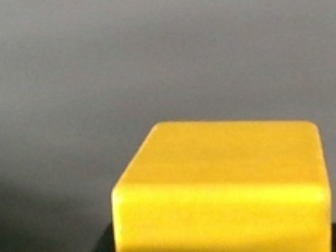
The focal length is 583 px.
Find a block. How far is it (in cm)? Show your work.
Location: (219, 242)
Opposite edges: (116, 248), (330, 248)
Size in the image = 330 - 116 = 214 px
Actual size ~ 5.0 cm
Depth = focal length * actual size / size in the image = 583 * 5.0 / 214 = 13.6 cm
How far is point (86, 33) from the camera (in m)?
0.474
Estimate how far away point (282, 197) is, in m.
0.132
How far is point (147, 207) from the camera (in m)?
0.133
